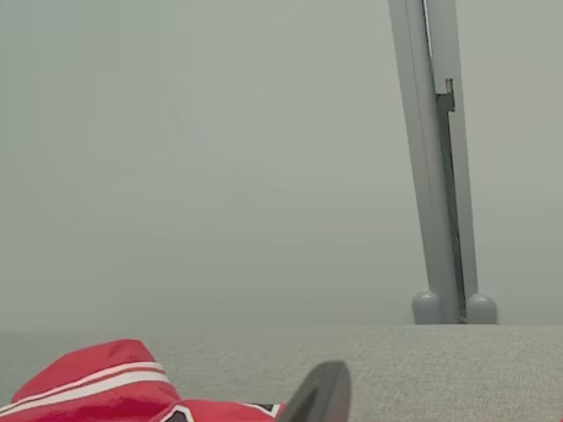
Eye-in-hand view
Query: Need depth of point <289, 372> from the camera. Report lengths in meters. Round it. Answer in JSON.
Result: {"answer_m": 0.42}
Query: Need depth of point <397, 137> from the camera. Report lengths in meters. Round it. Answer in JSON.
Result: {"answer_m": 0.73}
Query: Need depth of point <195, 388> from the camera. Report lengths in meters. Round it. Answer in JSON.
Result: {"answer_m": 0.43}
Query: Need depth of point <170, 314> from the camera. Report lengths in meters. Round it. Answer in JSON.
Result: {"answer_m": 0.97}
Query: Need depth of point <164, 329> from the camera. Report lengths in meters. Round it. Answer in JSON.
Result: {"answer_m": 0.98}
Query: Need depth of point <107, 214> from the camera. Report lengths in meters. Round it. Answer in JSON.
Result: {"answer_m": 0.94}
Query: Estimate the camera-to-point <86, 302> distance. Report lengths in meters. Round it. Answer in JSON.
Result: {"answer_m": 1.02}
